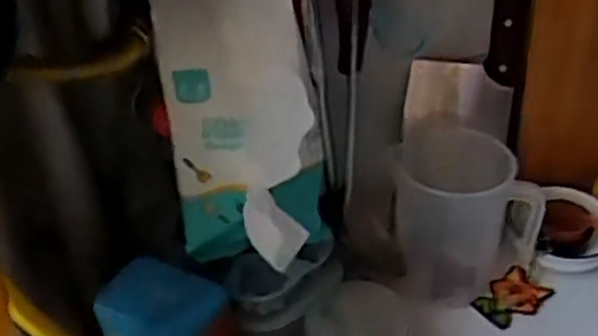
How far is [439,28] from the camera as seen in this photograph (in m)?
0.714

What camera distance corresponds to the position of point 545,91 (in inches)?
29.79

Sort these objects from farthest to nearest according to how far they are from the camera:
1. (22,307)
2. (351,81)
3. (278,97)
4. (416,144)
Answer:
(416,144)
(351,81)
(278,97)
(22,307)

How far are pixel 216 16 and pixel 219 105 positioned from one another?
6.0 cm

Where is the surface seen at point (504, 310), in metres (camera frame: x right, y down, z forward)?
(0.198, 0.137, 0.730)

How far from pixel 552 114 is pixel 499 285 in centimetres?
18.4

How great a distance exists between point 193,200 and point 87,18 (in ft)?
0.543

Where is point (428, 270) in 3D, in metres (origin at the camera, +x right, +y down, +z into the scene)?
(0.123, 0.098, 0.719)

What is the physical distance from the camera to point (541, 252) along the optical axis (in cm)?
73.6

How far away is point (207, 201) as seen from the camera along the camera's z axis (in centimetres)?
57.9

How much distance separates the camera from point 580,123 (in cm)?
79.5

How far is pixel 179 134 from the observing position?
540 millimetres

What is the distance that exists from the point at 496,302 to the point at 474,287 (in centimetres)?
2.6

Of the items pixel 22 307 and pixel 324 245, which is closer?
pixel 22 307

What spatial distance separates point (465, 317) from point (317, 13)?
1.110 feet

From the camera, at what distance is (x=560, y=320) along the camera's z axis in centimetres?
71.5

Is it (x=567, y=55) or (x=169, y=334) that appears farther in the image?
(x=567, y=55)

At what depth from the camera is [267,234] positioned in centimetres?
51.9

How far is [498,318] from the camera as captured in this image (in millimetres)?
725

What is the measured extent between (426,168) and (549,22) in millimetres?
179

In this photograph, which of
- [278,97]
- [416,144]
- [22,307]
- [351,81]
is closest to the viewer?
[22,307]

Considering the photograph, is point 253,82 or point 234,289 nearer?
point 253,82

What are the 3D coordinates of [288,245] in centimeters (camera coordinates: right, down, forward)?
(-0.7, 5.4, 53.0)
